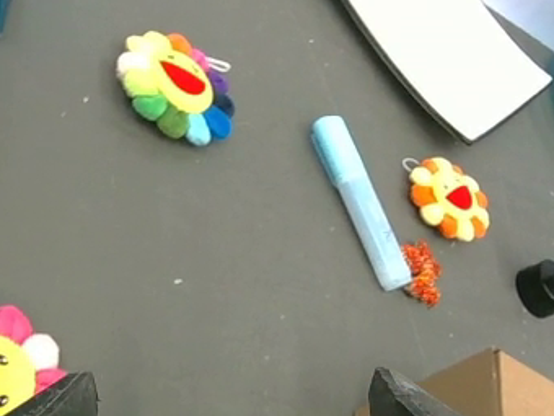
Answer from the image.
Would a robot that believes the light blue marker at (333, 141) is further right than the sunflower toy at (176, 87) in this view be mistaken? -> No
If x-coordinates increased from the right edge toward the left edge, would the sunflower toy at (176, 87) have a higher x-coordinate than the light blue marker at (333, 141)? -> Yes
